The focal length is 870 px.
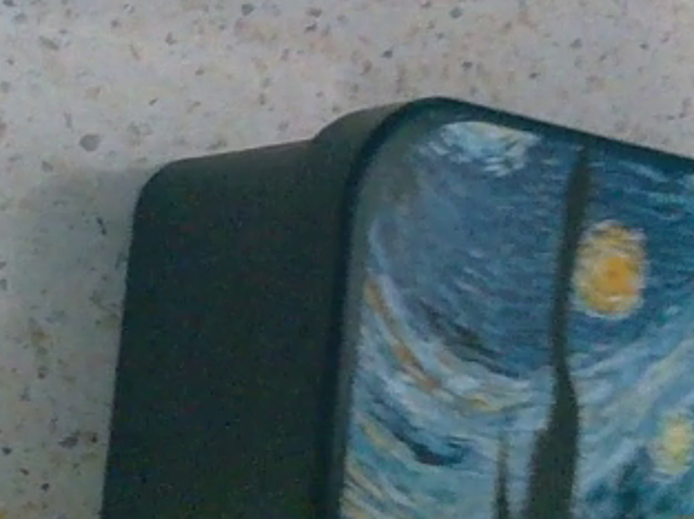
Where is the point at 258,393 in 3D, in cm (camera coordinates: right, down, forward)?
(-1.1, 1.6, 10.6)

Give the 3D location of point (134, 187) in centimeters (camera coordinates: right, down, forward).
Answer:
(-3.8, -1.3, 15.4)

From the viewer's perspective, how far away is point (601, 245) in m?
0.11

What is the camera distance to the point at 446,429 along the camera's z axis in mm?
101

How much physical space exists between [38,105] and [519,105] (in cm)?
11.1

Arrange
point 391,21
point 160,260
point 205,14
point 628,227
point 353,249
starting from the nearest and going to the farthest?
point 353,249, point 628,227, point 160,260, point 205,14, point 391,21

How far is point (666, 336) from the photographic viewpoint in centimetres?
12.1

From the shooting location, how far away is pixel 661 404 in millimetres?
120

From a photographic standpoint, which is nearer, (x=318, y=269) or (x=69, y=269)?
(x=318, y=269)

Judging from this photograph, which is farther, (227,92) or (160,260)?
(227,92)

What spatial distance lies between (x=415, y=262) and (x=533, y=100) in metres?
0.12

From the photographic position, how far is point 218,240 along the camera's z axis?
0.12 meters

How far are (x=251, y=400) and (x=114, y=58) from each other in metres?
0.07

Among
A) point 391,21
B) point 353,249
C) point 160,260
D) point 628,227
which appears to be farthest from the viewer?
point 391,21

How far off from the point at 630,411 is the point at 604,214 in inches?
1.06

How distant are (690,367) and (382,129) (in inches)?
2.36

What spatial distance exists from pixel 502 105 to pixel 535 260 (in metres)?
0.10

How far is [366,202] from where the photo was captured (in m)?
0.10

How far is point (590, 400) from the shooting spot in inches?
4.45

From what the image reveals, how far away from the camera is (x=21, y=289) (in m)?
0.14

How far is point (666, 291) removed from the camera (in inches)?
4.73

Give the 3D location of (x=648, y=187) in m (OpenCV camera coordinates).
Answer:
(0.041, -0.010, 0.117)

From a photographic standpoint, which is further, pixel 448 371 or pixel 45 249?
pixel 45 249
